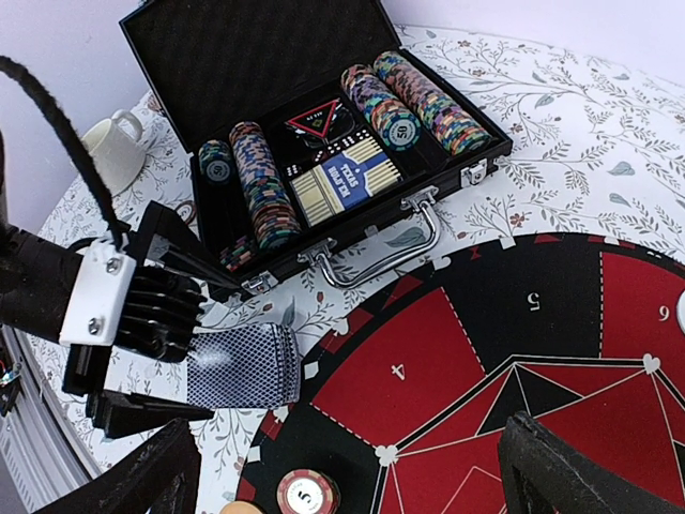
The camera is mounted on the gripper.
Operator: Estimate depth: the point at [539, 318]. Answer in m. Leave out the unit.
Robot: 0.241
Operator: Estimate depth: the point at [500, 123]. Answer in m. Leave out the unit.
Robot: 0.338
Operator: Estimate depth: the point at [498, 259]. Answer in m. Leave out the unit.
Robot: 0.272
Operator: Estimate depth: the point at [513, 295]. Answer in m. Leave out the unit.
Robot: 0.256
